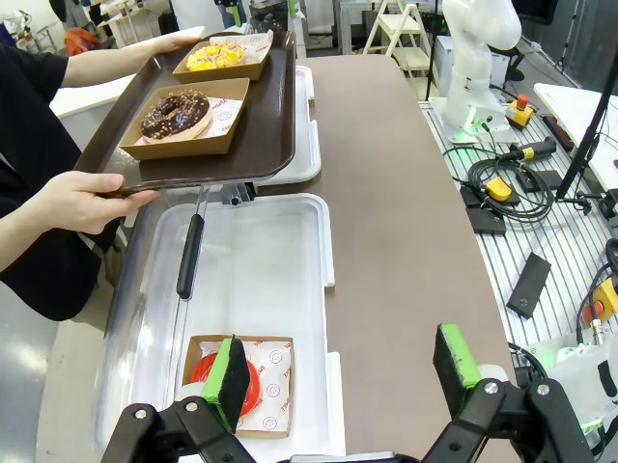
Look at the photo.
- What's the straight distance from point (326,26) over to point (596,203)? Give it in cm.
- 325.3 cm
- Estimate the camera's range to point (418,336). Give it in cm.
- 45.7 cm
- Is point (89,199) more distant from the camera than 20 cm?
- yes
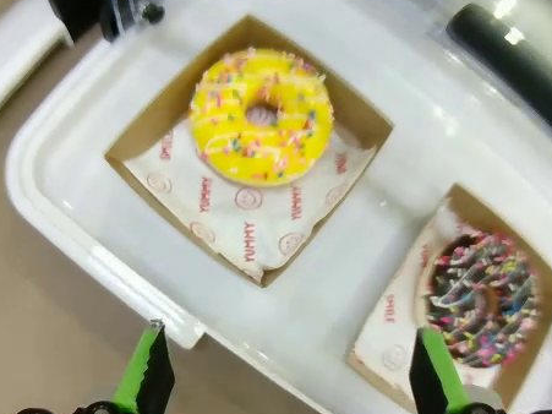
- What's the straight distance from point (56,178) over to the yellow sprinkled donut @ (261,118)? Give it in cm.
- 14.4 cm
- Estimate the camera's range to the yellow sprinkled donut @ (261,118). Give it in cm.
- 29.2 cm
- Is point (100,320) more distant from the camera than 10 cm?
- yes
